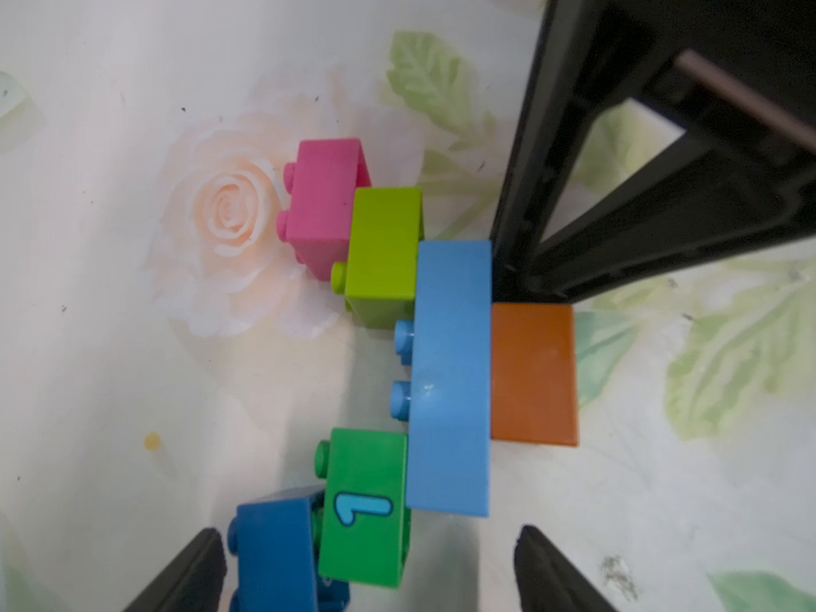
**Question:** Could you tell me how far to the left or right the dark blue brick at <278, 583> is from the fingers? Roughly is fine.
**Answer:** That's 0.02 m to the left.

